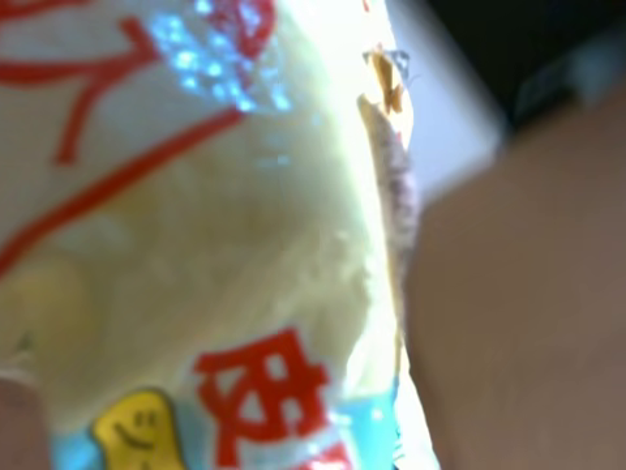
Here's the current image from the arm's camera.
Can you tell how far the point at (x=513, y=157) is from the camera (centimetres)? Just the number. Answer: 91.1
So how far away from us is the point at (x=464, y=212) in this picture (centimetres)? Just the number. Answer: 95.2
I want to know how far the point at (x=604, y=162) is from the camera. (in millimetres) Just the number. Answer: 810
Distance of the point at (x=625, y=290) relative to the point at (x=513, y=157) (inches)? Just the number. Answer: 12.6
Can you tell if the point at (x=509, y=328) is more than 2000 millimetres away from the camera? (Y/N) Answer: N.
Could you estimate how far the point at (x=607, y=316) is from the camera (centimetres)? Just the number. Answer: 76.3
